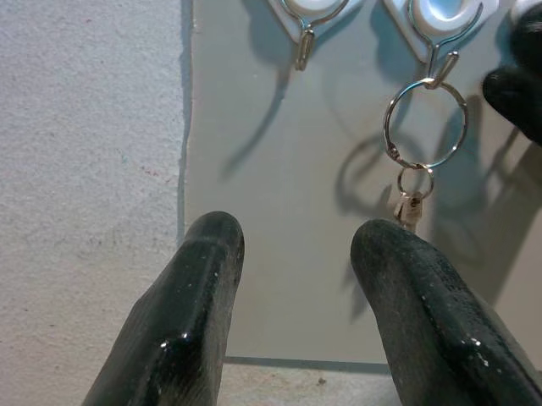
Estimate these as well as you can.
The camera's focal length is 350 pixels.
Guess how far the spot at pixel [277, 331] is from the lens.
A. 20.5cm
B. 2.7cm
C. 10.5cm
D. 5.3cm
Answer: A
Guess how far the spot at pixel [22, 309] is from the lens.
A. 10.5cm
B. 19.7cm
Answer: B
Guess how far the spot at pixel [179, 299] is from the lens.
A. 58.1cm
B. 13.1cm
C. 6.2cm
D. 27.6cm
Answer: C
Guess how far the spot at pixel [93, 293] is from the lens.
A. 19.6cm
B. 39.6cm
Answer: A
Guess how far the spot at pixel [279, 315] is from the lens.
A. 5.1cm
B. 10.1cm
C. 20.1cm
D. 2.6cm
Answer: C
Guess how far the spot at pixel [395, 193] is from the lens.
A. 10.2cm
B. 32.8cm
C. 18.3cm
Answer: C
